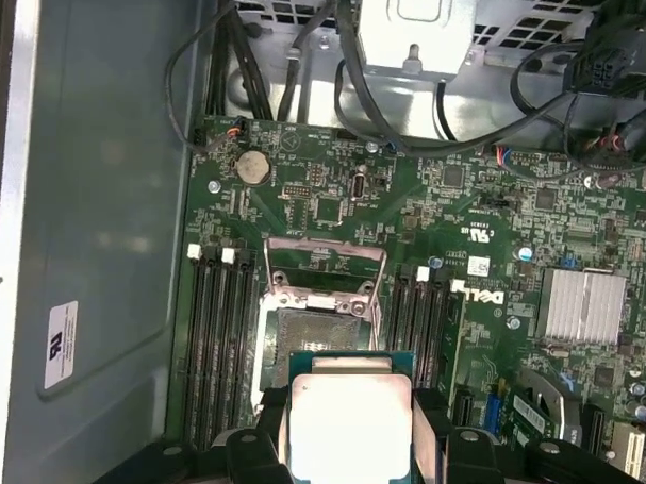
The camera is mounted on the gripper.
**How far back from the lens is point (x=416, y=424)?**
13.7 centimetres

**Point (x=375, y=455) is how far from point (x=198, y=134)?**
20.3 centimetres

**Find the distance between point (x=128, y=103) and the camera.**
18.6 centimetres

